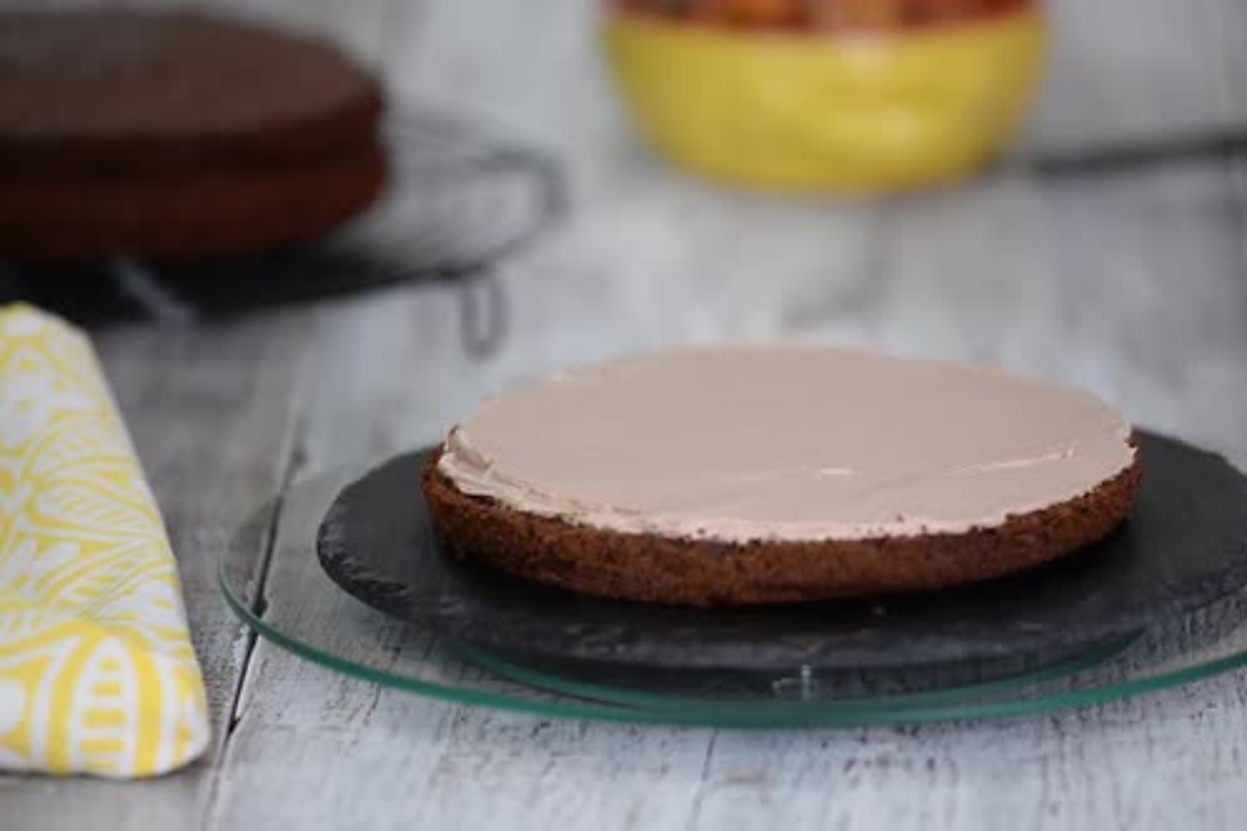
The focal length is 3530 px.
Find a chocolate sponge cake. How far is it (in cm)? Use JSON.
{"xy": [780, 476], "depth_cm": 99.3}
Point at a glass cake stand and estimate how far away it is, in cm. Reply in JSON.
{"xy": [792, 692], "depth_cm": 95.5}
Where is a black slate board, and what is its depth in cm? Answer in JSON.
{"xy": [927, 629], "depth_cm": 94.4}
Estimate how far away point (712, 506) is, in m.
0.973
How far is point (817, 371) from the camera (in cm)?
108.9
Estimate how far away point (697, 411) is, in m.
1.050
